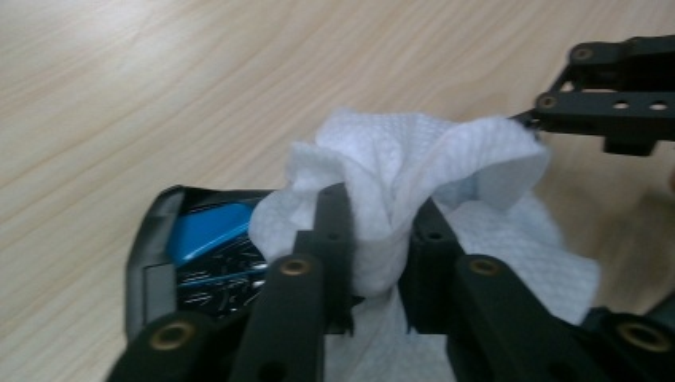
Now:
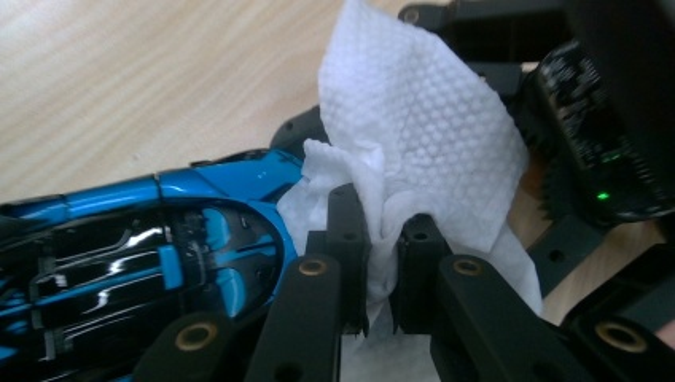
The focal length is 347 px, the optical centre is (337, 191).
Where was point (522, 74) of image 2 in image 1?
moved
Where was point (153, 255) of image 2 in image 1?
moved
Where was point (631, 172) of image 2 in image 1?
moved
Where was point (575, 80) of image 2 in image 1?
moved
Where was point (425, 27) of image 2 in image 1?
[598, 63]
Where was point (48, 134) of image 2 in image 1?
[271, 144]
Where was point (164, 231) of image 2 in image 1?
moved
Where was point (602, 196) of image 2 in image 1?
moved
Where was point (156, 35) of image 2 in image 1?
[341, 71]
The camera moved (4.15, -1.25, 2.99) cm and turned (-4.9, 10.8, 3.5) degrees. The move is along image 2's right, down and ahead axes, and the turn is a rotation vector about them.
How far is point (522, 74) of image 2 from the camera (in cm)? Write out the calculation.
In image 1: it moved, so can't triangulate
Depth by eye ≈ 10.5 cm
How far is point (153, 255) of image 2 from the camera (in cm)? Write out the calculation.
In image 1: it moved, so can't triangulate
Depth by eye ≈ 9.3 cm
